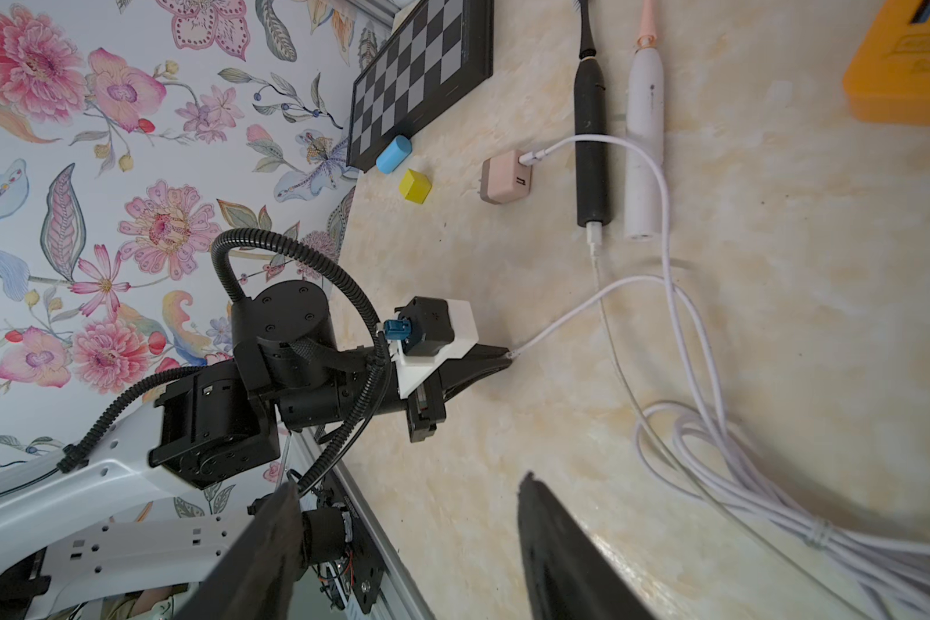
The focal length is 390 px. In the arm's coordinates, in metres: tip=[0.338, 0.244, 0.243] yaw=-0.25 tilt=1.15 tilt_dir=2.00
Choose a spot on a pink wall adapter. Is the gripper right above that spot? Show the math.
Pink wall adapter: pixel (506, 177)
Where the gripper would land: (742, 468)
Gap right in the image: about -0.126 m
Gap up in the image: about 0.235 m
Image right, in the arm's axes = (cos(yaw), sin(yaw)) = (cos(-0.25), sin(-0.25)) = (0.969, -0.247)
Image up, in the arm's axes = (-sin(yaw), cos(yaw)) = (0.247, 0.969)
Move = gap right * image right + gap up * image up = -0.126 * (0.969, -0.247) + 0.235 * (0.247, 0.969) = (-0.064, 0.259) m
Target = tip + move = (0.338, 0.244) + (-0.064, 0.259) = (0.274, 0.503) m
Distance to move = sqrt((-0.064)^2 + 0.259^2) = 0.267 m
Lined up (within 0.02 m)? 0.267 >= 0.02, so no
